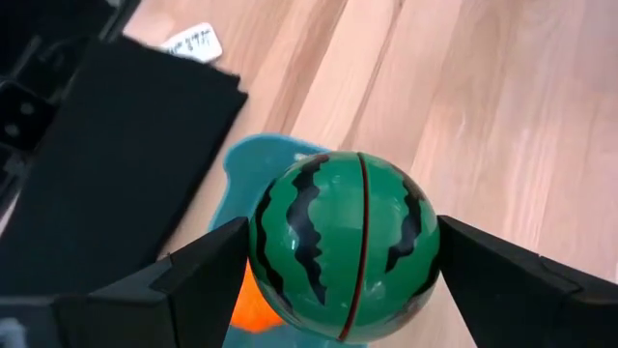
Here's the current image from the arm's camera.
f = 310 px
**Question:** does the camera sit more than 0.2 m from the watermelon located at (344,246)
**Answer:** No.

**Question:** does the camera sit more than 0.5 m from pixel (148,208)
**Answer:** No.

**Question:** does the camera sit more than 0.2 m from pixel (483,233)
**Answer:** No.

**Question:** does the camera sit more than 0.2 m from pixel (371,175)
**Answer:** No.

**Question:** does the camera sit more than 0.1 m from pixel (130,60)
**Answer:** Yes.

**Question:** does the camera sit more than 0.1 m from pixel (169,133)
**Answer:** Yes.

